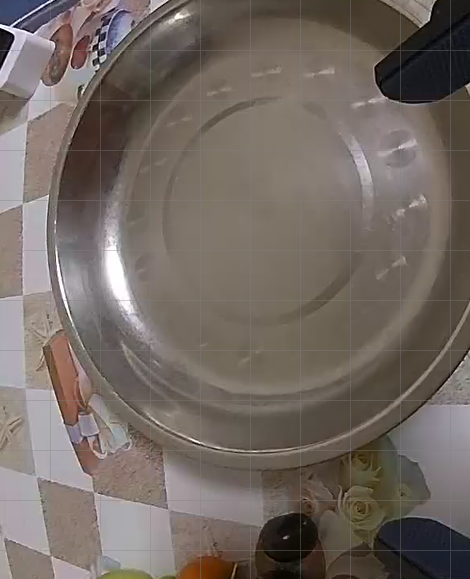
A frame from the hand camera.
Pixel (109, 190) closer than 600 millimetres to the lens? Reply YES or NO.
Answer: YES
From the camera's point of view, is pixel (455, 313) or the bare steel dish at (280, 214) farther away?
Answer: bare steel dish at (280, 214)
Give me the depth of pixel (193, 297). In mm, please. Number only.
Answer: 256
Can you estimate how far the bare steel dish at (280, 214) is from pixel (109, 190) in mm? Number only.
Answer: 108
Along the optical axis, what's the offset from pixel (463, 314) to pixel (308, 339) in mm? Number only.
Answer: 64
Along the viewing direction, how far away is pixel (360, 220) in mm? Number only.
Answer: 214
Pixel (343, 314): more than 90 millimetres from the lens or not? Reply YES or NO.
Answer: YES
